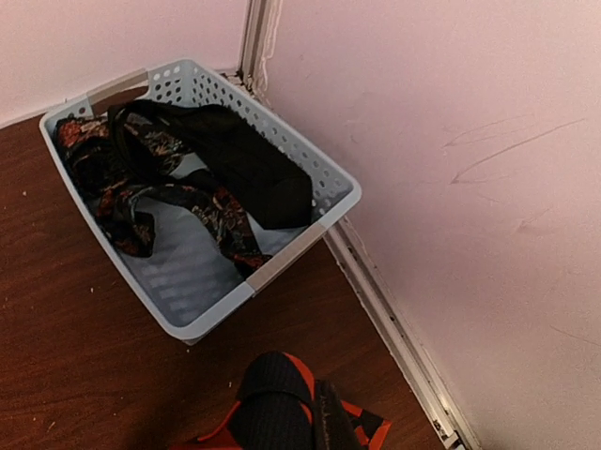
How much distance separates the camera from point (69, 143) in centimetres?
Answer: 24.8 centimetres.
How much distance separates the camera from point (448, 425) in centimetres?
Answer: 27.6 centimetres.
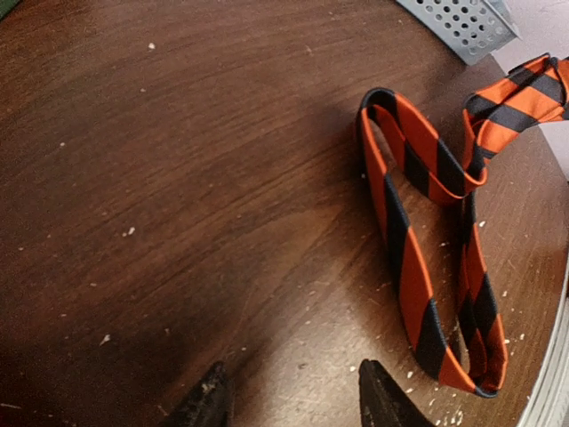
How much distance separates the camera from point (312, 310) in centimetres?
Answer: 13.9 centimetres.
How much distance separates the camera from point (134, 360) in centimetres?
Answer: 10.3 centimetres.
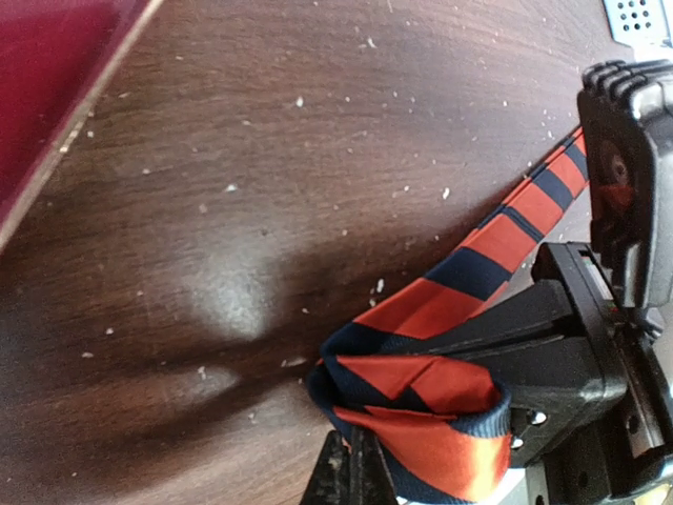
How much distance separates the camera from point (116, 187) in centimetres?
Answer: 7.7 centimetres.
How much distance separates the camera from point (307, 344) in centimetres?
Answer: 11.8 centimetres.
